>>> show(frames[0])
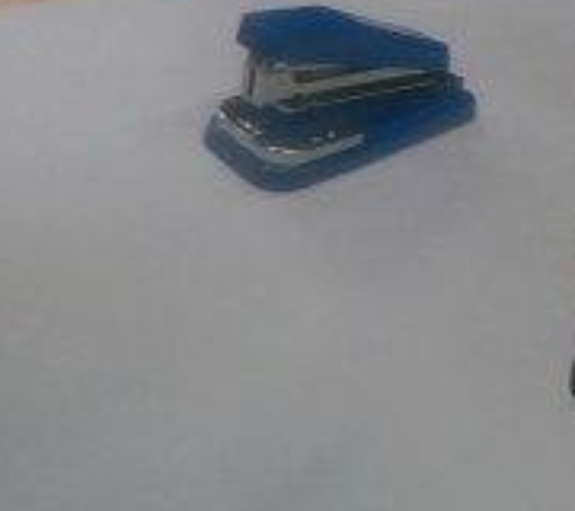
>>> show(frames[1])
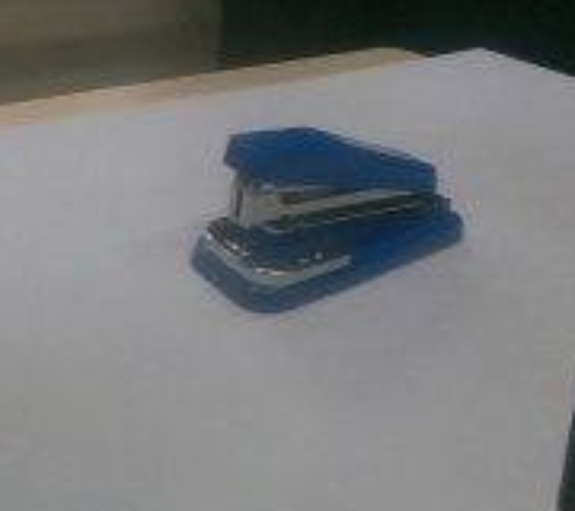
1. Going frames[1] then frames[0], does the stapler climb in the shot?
Yes
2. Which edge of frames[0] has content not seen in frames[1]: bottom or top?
Bottom
